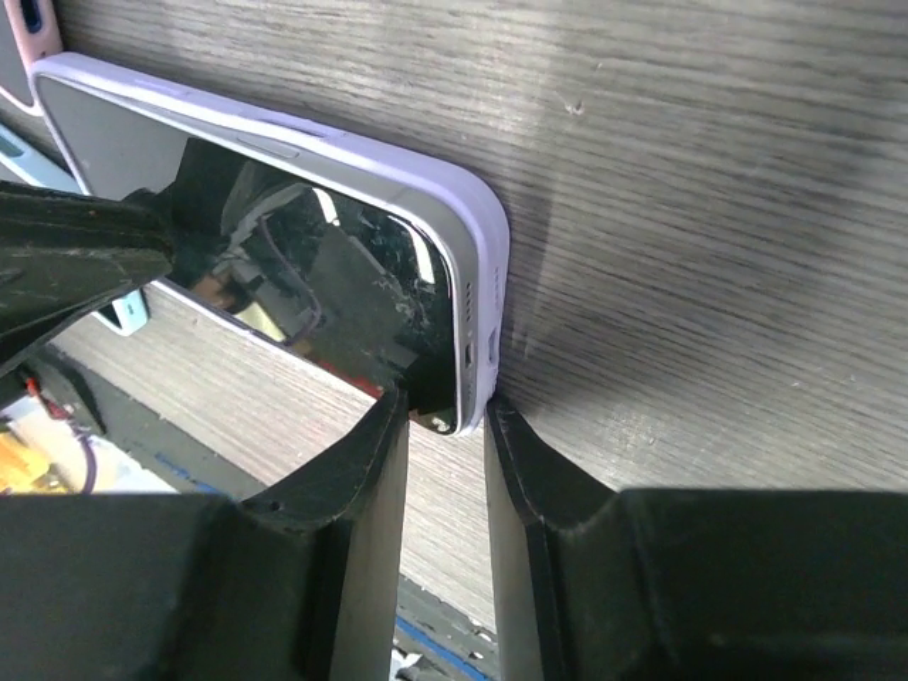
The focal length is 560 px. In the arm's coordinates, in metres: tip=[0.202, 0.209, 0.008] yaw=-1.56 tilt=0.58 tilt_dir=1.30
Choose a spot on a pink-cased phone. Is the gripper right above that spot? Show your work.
Pink-cased phone: at (30, 36)
Where the gripper would land: (445, 406)
Offset right in the picture ~ -0.126 m
Offset up in the picture ~ 0.074 m
Picture right, in the arm's axes = (cos(yaw), sin(yaw)) = (cos(-1.56), sin(-1.56)) = (0.011, -1.000)
Picture up, in the arm's axes = (-sin(yaw), cos(yaw)) = (1.000, 0.011)
Move = offset right * picture right + offset up * picture up = -0.126 * (0.011, -1.000) + 0.074 * (1.000, 0.011) = (0.073, 0.127) m
Target = tip + move = (0.202, 0.209) + (0.073, 0.127) = (0.275, 0.336) m
Distance to move = sqrt(0.073**2 + 0.127**2) = 0.146 m
Lined up (within 0.02 m)? 0.146 >= 0.02, so no
